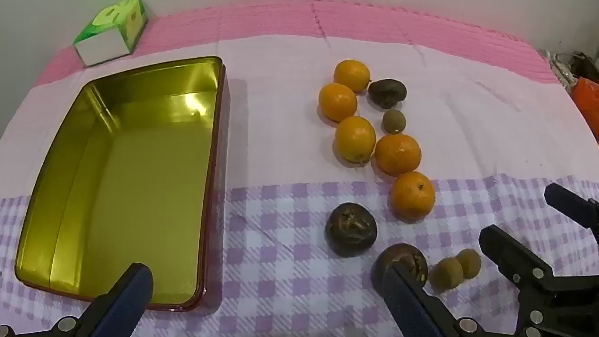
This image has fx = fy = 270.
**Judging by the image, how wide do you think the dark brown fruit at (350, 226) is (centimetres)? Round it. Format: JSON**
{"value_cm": 4}

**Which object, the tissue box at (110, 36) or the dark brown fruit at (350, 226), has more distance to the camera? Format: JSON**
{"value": "tissue box"}

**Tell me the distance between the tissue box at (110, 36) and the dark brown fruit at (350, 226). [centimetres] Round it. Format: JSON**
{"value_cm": 43}

